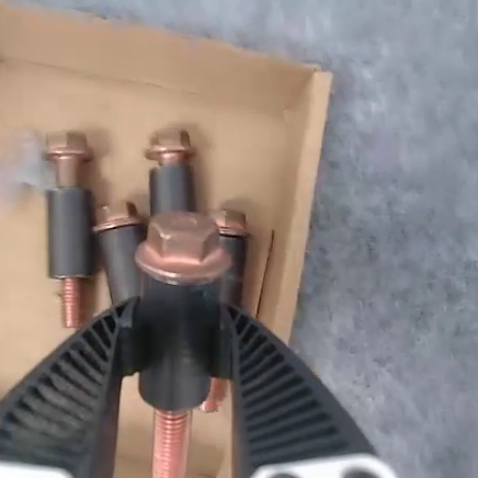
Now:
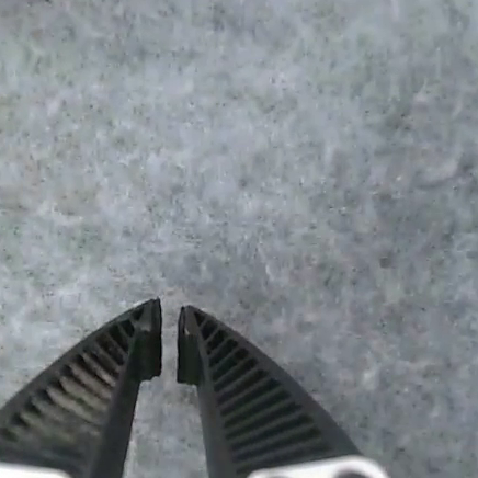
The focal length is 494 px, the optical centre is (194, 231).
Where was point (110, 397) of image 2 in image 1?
on the gripper
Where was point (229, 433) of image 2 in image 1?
on the gripper
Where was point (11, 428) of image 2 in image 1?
on the gripper
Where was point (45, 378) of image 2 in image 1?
on the gripper
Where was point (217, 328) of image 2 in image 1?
on the gripper
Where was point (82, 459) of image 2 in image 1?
on the gripper
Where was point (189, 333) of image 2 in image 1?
on the gripper
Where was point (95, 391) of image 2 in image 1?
on the gripper
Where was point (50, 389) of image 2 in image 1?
on the gripper
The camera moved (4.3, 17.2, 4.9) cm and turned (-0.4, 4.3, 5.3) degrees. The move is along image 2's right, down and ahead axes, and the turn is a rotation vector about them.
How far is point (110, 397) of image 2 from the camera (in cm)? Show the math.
In image 1: it moves with the camera, so can't triangulate
Estimated depth ≈ 9.7 cm
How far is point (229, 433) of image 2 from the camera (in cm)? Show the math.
In image 1: it moves with the camera, so can't triangulate
Estimated depth ≈ 8.9 cm
